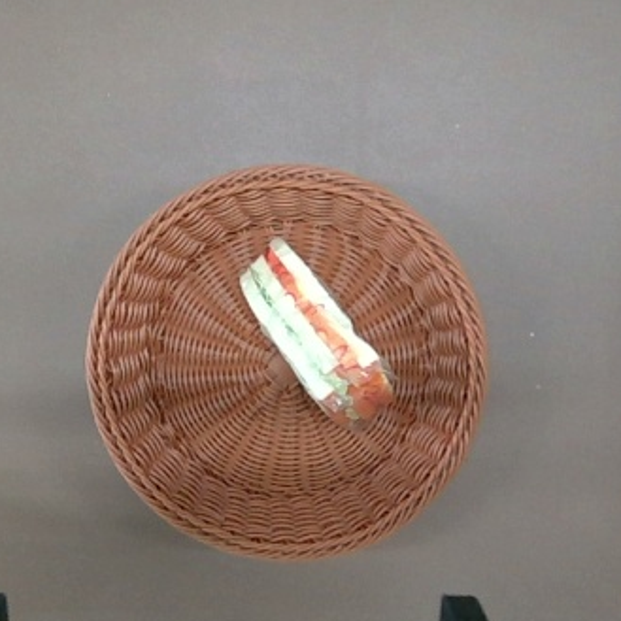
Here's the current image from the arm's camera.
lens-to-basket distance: 58 cm
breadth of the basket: 29 cm
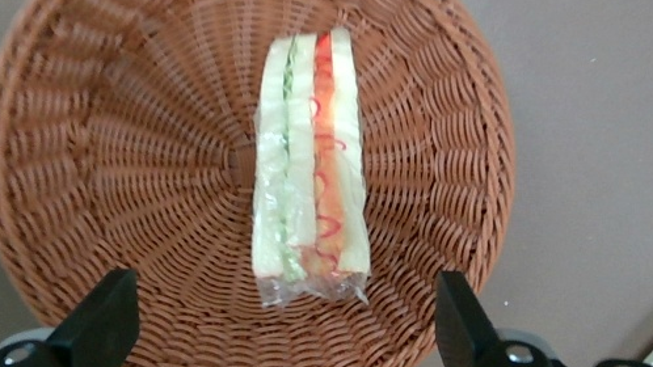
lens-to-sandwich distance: 25 cm
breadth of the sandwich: 5 cm
